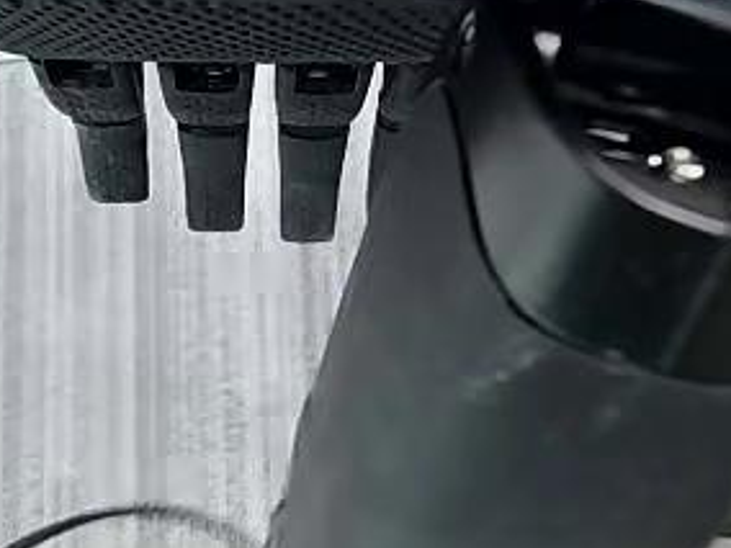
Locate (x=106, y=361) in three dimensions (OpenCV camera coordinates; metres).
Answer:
(-0.174, 0.058, 0.514)

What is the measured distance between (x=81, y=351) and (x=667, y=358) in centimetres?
51.2

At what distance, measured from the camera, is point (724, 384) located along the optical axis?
54mm

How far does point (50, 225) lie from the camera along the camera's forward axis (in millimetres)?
525

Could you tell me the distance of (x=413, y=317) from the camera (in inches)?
2.46

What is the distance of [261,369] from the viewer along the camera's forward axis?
19.65 inches

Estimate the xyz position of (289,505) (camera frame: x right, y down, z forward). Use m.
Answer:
(-0.008, 0.025, 0.086)

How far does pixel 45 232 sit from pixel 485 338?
52.5cm

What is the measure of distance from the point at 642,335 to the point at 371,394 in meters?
0.02

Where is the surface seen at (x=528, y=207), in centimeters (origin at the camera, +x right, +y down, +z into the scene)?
(1.1, -0.5, 5.2)

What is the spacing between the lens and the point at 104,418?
51.1 cm

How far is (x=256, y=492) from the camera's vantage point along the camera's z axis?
1.623ft

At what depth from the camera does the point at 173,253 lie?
51.2cm

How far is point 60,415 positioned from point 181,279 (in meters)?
0.12

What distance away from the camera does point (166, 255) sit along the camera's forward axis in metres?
0.51

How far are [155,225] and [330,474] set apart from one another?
46.4 cm

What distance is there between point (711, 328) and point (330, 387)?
35 mm

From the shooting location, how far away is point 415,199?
61 mm
